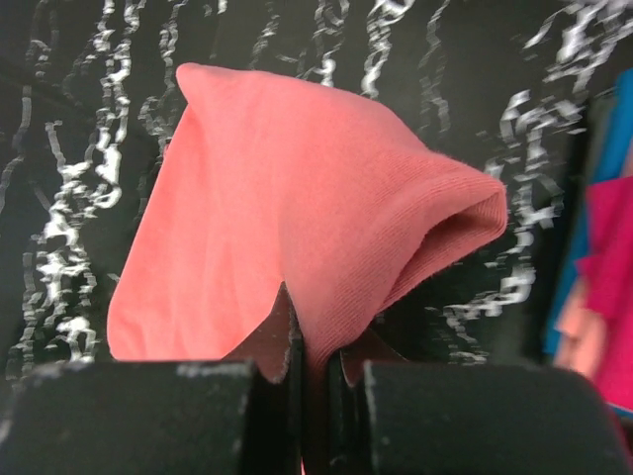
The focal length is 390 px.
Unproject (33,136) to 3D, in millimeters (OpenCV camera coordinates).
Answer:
(-243, -89, 324)

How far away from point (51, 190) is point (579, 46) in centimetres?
41.8

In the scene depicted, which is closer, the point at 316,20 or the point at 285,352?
the point at 285,352

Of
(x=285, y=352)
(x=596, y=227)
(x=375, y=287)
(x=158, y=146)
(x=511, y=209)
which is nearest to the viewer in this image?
(x=285, y=352)

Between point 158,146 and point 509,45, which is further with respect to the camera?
point 158,146

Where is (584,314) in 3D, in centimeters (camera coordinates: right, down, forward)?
(15.6, 4.3, 22.7)

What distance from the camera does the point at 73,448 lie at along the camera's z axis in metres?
0.030

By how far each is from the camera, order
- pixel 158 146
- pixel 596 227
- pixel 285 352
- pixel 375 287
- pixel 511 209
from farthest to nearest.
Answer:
pixel 158 146, pixel 511 209, pixel 596 227, pixel 375 287, pixel 285 352

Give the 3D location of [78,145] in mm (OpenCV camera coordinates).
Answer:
(-200, -79, 318)

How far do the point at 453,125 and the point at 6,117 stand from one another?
1.208ft

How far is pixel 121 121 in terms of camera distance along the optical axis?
12.30 inches

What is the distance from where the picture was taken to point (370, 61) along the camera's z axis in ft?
0.936

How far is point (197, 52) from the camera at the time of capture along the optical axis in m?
0.304

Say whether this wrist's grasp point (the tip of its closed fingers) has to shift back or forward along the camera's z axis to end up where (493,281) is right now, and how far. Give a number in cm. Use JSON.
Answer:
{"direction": "forward", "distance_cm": 12.2}

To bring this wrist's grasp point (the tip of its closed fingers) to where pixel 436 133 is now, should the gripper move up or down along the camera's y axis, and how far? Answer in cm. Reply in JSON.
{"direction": "up", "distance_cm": 9.8}

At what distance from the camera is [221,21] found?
302mm

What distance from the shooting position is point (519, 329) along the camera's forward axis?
0.881ft

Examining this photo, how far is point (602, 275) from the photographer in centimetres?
21.6

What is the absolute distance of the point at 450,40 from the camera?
0.278 metres

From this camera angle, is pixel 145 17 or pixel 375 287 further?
pixel 145 17

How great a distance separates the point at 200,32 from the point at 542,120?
266 mm

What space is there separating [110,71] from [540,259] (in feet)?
1.189

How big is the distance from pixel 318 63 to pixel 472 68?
0.111m

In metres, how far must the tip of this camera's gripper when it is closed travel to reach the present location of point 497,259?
0.176

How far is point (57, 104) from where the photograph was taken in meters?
0.321

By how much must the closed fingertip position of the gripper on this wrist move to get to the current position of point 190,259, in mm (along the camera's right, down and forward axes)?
(-82, -8, 99)

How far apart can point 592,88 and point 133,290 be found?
1.139ft
